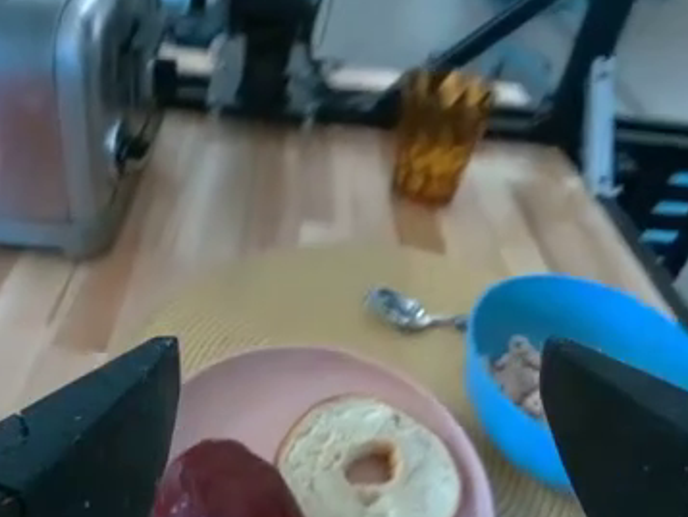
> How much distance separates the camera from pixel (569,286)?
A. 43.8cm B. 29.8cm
A
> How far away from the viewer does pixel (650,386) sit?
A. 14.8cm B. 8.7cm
B
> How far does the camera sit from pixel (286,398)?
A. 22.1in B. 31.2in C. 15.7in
C
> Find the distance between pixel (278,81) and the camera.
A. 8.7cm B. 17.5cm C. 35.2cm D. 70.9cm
D
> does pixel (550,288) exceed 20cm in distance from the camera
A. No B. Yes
B
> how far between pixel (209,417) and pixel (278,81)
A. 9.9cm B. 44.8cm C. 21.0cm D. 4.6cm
B
